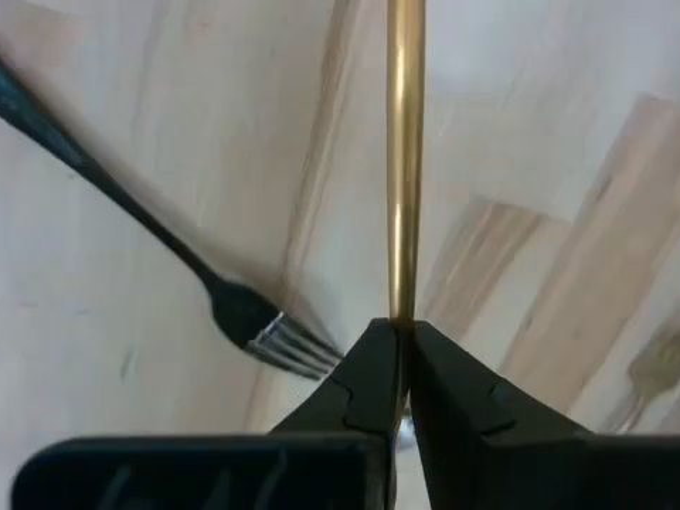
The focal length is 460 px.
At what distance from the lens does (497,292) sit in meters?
0.18

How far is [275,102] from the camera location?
0.498ft

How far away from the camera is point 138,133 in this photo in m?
0.16

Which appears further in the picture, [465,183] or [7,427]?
[7,427]

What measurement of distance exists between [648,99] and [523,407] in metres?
0.14

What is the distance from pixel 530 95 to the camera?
14.9cm

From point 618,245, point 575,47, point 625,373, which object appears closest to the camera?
point 575,47

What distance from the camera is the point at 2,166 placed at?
0.530 feet

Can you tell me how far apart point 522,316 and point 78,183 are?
17.4 cm

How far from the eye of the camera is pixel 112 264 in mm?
176

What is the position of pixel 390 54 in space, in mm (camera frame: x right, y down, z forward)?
(16, -62, 141)

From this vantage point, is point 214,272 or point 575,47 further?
point 214,272

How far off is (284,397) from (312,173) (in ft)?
0.33

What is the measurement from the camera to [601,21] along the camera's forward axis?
0.14 m

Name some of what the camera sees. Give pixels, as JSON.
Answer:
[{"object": "gold fork", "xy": [401, 156]}]

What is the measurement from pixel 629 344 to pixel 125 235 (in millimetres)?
207

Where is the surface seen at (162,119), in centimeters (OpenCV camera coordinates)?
(-5.9, -4.5, 15.4)

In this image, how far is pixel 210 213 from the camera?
6.60 inches
